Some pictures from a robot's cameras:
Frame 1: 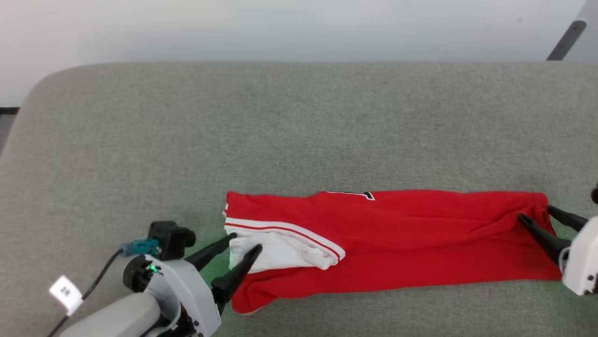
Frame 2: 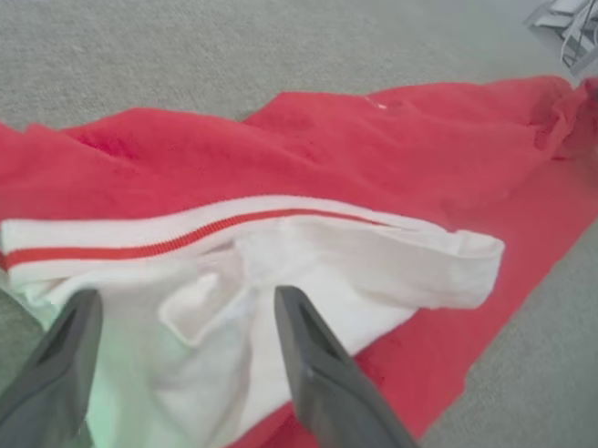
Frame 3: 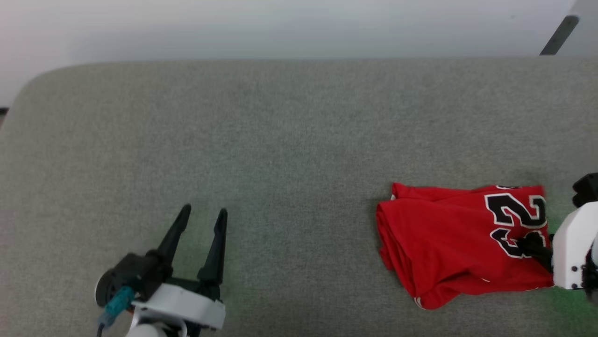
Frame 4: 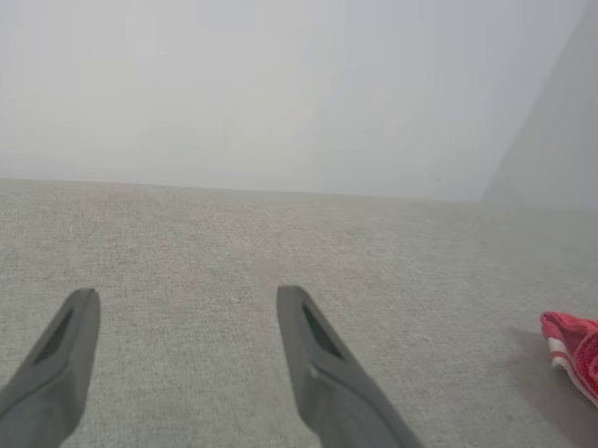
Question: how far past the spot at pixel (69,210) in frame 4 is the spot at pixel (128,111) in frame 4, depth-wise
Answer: about 20.3 cm

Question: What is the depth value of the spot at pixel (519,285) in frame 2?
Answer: about 26.6 cm

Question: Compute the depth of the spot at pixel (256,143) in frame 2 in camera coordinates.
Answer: about 16.1 cm

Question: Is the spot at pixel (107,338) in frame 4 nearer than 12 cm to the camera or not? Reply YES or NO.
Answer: NO

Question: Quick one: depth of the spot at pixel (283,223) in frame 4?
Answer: about 34.8 cm

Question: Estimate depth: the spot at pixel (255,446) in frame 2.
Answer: about 12.6 cm

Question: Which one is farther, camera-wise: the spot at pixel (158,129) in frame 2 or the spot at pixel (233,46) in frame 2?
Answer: the spot at pixel (233,46) in frame 2

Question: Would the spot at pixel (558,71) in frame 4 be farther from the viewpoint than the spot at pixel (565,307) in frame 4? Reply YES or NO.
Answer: YES

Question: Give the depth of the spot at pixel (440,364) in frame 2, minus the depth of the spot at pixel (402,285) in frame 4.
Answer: -11.2 cm

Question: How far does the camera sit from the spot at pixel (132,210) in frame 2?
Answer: about 12.6 cm

